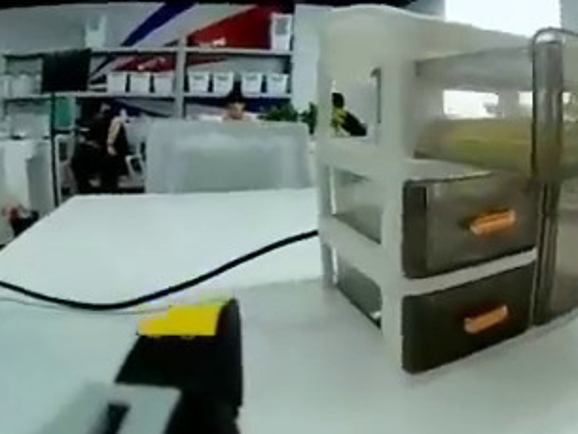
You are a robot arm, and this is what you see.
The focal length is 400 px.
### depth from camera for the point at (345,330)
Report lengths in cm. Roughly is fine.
32

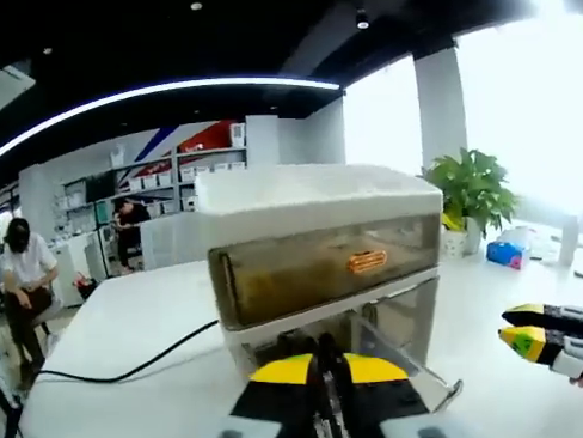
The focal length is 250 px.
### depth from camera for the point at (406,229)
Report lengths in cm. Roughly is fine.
21

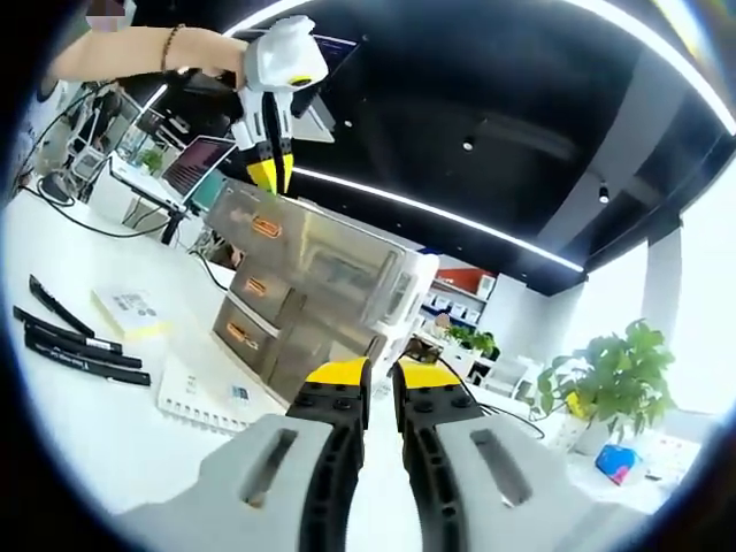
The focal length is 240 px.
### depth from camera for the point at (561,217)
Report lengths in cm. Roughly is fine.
236

